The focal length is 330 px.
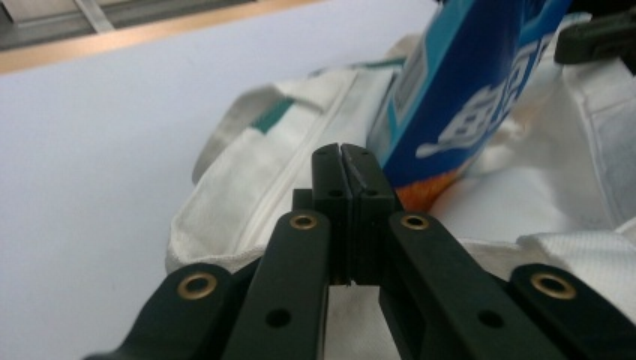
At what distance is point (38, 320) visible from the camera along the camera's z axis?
0.188 meters

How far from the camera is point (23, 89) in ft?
0.922

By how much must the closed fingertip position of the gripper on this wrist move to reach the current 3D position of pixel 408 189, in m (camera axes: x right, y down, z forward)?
(0.043, 0.010, 0.064)

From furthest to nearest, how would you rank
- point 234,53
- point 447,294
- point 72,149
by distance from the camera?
point 234,53, point 72,149, point 447,294

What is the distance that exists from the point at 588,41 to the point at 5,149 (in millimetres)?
433

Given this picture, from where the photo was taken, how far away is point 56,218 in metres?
0.223

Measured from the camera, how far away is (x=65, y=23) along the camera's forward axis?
4.243 feet

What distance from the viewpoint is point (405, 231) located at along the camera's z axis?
74mm

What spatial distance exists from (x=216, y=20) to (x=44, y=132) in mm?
242

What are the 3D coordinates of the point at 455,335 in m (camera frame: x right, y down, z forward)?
(0.021, 0.024, 0.049)

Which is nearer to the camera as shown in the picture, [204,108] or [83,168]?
[83,168]

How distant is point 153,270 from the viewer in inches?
8.51

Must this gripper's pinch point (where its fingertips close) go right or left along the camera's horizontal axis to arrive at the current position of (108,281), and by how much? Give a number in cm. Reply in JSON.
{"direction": "left", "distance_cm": 13.9}

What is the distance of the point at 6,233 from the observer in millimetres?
212

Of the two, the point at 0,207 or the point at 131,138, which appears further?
the point at 131,138

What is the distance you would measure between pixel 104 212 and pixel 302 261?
0.225 m

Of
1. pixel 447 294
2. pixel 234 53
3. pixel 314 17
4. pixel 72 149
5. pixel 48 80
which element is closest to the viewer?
pixel 447 294

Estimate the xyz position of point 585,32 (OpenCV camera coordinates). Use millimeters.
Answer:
(188, -104, 228)

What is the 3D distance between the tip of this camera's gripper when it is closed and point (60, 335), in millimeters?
195

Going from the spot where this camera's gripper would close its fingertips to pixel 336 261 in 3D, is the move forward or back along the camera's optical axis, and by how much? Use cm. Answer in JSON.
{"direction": "back", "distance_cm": 1.9}

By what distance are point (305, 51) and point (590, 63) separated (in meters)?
0.273

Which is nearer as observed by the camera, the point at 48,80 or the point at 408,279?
the point at 408,279

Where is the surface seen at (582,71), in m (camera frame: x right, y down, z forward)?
(0.198, -0.082, 0.242)

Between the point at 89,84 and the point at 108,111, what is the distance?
4.1cm

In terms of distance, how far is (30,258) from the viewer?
0.205 m

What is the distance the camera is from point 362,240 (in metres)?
0.087

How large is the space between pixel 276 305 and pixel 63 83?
0.346m
